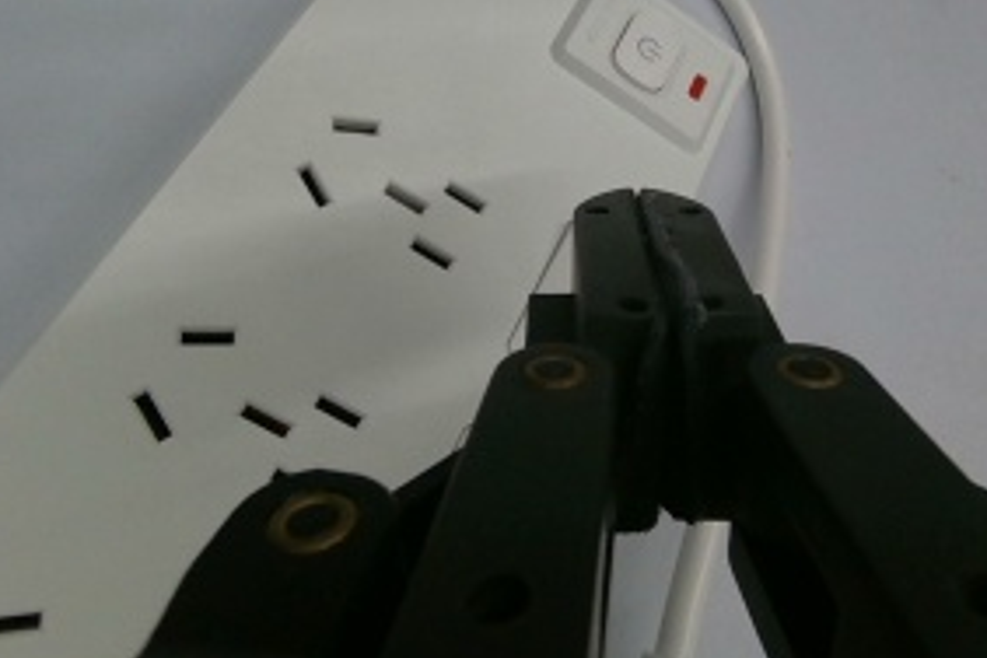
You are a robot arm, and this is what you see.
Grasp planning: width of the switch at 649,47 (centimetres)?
Approximately 1.3 cm.

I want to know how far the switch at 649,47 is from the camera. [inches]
Around 6.6 in.

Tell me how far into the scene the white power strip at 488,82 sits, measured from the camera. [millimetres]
That's 151 mm.

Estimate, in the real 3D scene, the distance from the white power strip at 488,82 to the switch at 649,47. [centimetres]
3.8 cm

